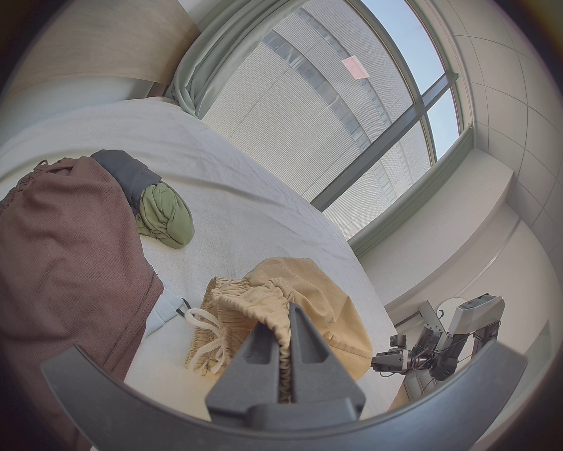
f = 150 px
The spot at <303, 175> closer than the spot at <285, 250>?
nope

The spot at <274, 123> closer than the spot at <344, 205>?
yep

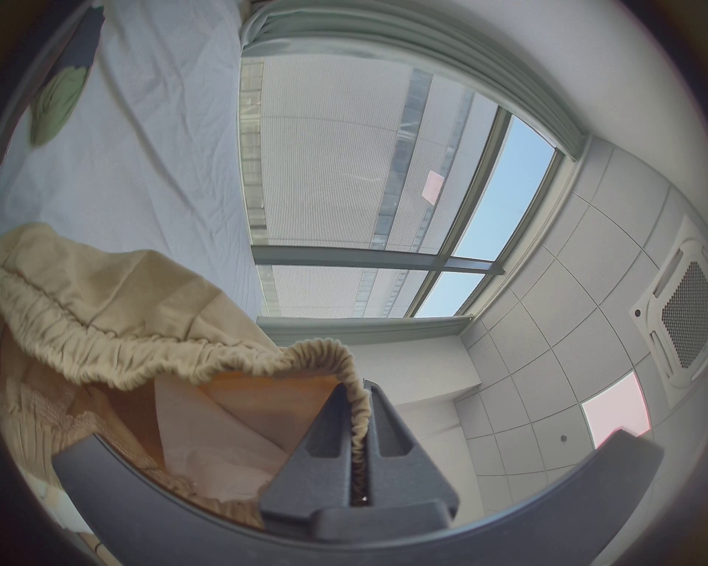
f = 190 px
The spot at <240, 293> closer than the spot at <421, 324>?
yep

The spot at <322, 278> closer than the spot at <342, 320>?
yep

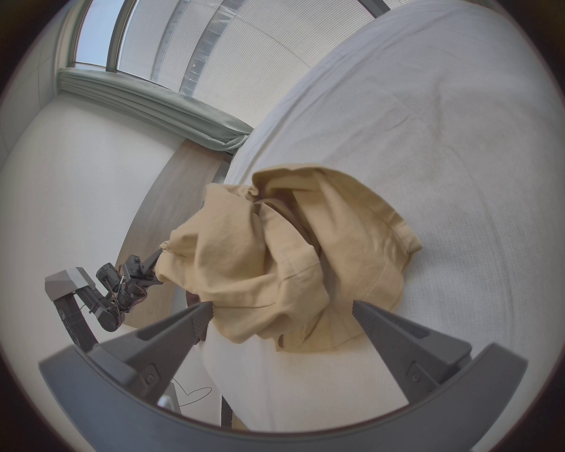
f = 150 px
The spot at <287, 184> closer than the spot at <323, 225>?
nope

The spot at <247, 114> closer than the spot at <361, 292>?
nope

